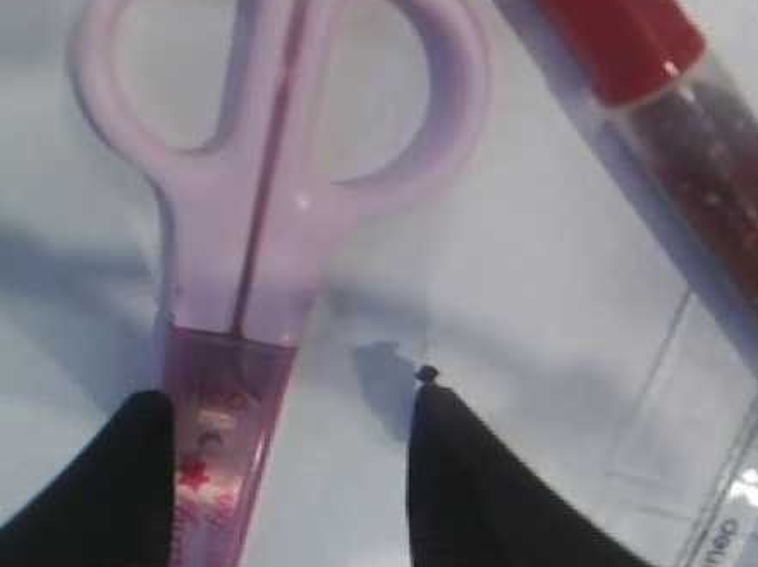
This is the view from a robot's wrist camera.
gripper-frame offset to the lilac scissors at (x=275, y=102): Left by 0 cm, up by 5 cm and forward by 1 cm.
